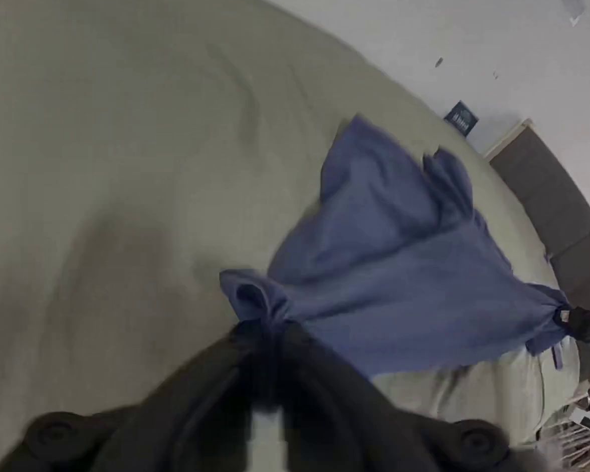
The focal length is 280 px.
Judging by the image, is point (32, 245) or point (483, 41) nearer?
point (32, 245)

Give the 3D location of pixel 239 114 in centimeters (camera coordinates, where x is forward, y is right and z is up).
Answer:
(25.4, -5.3, 11.7)

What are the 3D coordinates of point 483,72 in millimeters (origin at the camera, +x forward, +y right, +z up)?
(927, 842, 671)

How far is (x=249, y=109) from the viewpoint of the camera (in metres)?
0.268

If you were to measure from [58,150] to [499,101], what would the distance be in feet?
5.063

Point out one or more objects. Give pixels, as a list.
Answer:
- blue short-sleeved shirt [387, 263]

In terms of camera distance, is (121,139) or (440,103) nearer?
(121,139)

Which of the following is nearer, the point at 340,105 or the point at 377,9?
the point at 340,105

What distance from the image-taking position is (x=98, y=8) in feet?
0.740

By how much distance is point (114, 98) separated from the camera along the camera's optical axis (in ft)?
0.591

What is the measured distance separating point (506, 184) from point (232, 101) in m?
1.347

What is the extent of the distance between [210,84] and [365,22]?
2.950 ft

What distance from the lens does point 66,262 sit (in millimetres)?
118

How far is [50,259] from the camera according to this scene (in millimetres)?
113

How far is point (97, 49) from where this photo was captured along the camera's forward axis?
0.193 m

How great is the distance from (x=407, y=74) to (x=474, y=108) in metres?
0.402

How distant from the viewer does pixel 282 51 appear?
427mm

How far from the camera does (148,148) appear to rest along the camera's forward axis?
0.585 ft
